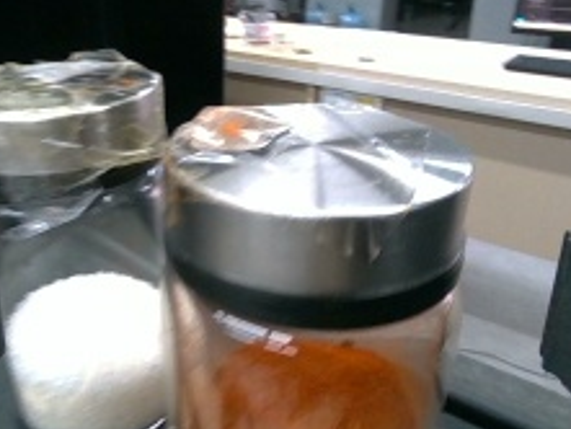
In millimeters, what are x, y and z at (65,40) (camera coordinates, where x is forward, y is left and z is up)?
(1316, 539, 428)

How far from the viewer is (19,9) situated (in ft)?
4.190

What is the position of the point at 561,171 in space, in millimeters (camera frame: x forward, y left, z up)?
(1419, -648, 102)

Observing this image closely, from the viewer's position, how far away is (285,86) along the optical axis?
172.7 cm

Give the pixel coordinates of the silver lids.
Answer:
[316, 187]

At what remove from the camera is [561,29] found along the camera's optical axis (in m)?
1.893

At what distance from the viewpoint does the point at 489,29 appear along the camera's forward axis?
407.0 cm

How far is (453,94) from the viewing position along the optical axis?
4.812 feet

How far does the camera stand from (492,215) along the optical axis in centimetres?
154.8

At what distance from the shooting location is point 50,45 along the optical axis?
1.304 meters

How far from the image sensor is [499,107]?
1419 millimetres
